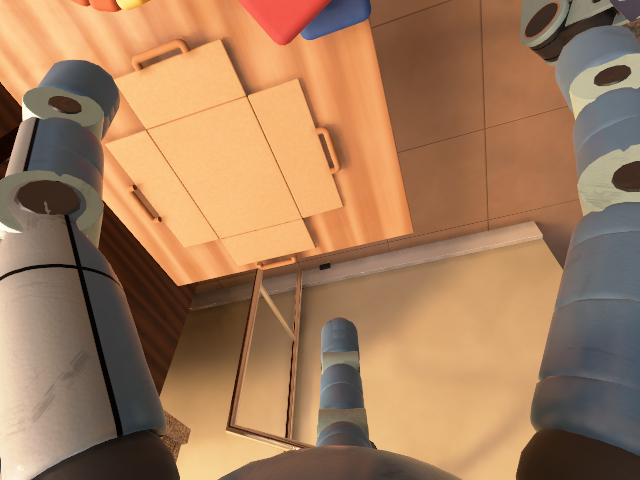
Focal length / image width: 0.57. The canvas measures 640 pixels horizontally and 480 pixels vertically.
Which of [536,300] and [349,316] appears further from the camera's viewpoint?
[349,316]

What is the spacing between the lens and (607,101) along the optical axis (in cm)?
7.8

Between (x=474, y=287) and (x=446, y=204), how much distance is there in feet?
1.122

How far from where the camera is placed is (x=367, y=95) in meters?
0.413

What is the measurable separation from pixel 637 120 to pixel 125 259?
46.17 inches

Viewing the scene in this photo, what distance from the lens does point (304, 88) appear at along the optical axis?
408mm

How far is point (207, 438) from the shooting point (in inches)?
52.01

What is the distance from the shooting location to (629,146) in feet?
0.225

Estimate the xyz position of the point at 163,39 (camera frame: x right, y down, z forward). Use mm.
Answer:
(-159, -203, 378)

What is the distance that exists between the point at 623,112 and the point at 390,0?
45.66 inches

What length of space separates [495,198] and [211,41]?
1.358 metres

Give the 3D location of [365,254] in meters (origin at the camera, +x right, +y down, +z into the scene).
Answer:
(0.206, 0.066, 1.686)

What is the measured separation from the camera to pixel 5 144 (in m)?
1.232

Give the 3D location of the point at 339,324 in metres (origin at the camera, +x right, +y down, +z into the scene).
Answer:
(0.009, 0.041, 0.181)

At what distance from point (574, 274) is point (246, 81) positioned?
1.330 ft

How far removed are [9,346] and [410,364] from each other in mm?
1345

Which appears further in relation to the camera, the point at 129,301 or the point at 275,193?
the point at 129,301

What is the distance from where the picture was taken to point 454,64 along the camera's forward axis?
1.142m

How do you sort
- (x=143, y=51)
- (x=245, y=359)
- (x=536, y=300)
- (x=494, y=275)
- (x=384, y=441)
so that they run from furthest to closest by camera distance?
1. (x=494, y=275)
2. (x=536, y=300)
3. (x=384, y=441)
4. (x=245, y=359)
5. (x=143, y=51)

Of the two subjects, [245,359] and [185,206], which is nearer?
[185,206]

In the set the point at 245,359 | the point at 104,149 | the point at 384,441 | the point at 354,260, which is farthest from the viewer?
the point at 354,260

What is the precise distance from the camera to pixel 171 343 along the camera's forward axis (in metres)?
1.174

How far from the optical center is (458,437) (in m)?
1.077
